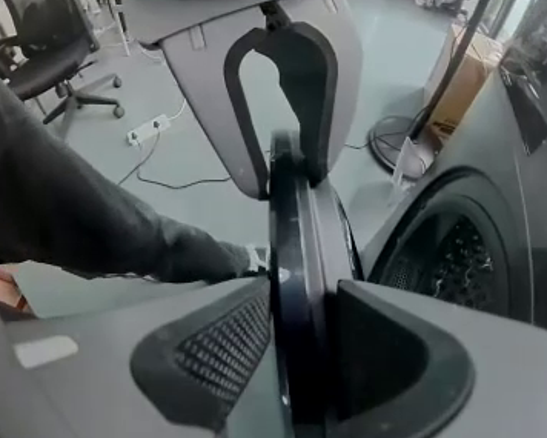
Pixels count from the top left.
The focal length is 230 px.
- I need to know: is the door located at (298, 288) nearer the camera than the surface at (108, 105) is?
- Yes.
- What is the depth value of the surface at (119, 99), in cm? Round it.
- 124 cm.
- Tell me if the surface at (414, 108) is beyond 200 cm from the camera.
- No.
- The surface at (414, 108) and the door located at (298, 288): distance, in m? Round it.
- 1.46 m.
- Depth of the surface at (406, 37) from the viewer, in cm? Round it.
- 149 cm.
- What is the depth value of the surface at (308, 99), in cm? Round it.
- 13 cm.
